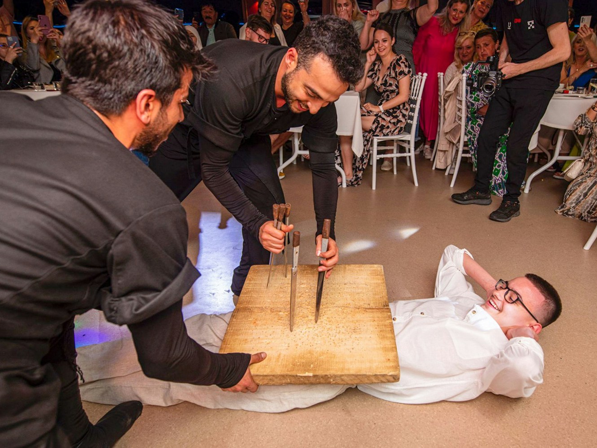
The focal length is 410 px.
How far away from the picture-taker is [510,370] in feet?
3.90

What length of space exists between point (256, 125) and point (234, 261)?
102 cm

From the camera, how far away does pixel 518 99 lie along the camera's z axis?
264 cm

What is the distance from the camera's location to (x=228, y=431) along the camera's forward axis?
1.24m

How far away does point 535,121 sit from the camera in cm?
265

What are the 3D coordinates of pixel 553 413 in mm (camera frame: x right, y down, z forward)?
(801, 595, 1302)

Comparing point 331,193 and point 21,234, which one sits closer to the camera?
point 21,234

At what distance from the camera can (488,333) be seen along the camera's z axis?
4.44ft

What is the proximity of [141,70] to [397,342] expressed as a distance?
1079 millimetres

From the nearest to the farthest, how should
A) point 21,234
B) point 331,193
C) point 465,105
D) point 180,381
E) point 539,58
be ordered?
point 21,234
point 180,381
point 331,193
point 539,58
point 465,105

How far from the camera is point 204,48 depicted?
1471 millimetres

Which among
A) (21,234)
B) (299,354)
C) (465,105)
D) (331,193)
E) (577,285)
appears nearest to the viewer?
(21,234)

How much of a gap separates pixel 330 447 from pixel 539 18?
258 centimetres

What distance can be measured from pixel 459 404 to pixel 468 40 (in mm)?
3260

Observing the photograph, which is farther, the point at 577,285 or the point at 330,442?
the point at 577,285

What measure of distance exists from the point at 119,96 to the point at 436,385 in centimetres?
120

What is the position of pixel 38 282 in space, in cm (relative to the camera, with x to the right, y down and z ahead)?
(-39, 9, 61)

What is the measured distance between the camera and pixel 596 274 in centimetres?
209

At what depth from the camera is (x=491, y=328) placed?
1.39m

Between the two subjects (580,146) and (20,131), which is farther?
(580,146)

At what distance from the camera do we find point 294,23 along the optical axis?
14.6 ft

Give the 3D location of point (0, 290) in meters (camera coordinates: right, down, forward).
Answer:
(-0.43, 0.09, 0.58)

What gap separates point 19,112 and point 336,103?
2.71 m
